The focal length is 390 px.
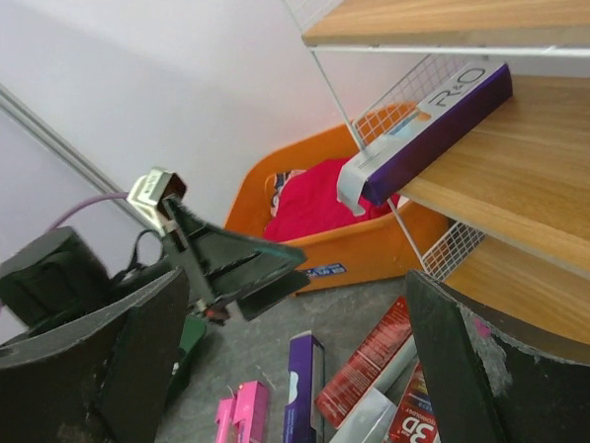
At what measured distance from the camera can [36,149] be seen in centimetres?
86.4

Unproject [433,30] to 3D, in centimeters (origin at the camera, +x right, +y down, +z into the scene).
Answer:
(7.8, -10.7, 21.5)

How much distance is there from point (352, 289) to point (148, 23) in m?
0.570

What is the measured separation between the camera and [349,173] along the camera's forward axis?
39.2 centimetres

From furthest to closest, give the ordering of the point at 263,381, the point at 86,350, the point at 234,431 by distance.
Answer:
the point at 263,381
the point at 234,431
the point at 86,350

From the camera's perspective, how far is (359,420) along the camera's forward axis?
0.471 metres

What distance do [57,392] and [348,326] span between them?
0.589 metres

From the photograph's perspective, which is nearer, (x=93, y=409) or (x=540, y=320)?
(x=93, y=409)

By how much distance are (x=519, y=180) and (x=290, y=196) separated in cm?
48.2

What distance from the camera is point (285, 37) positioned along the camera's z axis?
62.8 centimetres

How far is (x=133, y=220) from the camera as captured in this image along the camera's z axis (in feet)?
3.383

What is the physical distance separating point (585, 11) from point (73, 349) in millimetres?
212

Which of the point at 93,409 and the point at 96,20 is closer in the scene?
the point at 93,409

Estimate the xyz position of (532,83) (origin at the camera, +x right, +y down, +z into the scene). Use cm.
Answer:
(24.3, -14.1, 38.9)

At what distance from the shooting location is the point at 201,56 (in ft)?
2.231

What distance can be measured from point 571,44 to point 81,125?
36.07 inches

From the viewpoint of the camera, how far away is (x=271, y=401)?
2.007 feet

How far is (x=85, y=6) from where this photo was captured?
650 mm

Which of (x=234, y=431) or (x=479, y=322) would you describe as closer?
(x=479, y=322)

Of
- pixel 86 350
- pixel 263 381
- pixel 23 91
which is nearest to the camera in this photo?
pixel 86 350

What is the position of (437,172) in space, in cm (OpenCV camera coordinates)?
(14.1, -4.8, 38.0)

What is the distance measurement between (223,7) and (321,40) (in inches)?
14.84

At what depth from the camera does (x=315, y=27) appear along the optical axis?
1.097ft
